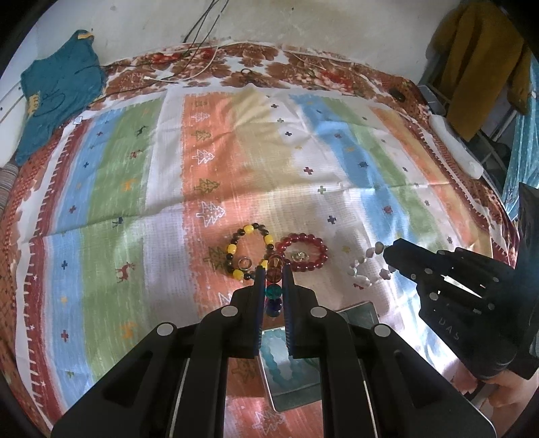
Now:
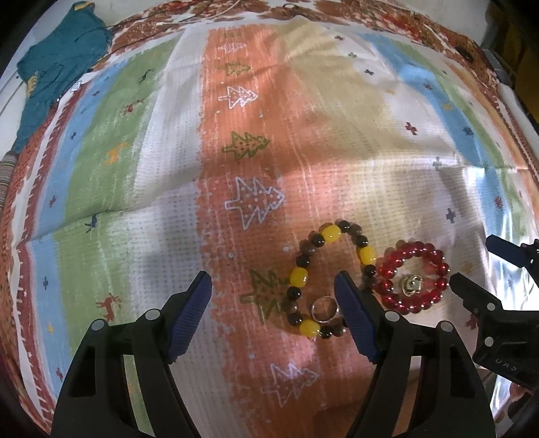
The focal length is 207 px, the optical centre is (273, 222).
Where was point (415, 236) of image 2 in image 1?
[301, 231]
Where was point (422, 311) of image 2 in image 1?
[308, 271]
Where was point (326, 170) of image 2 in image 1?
[246, 198]
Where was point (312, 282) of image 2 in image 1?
[239, 252]
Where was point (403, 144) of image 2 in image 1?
[297, 181]
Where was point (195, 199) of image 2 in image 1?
[182, 211]
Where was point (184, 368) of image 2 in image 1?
[171, 298]
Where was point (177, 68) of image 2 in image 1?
[164, 129]
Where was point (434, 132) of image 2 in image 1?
[329, 170]
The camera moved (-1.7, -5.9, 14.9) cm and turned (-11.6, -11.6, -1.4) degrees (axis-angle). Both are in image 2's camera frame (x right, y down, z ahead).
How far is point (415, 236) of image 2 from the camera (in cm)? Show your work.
In image 1: (301, 231)
Lens distortion: too large to triangulate
Depth: about 14.7 cm
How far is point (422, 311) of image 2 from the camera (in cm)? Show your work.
In image 1: (308, 271)
Lens distortion: too large to triangulate
Depth: about 12.8 cm
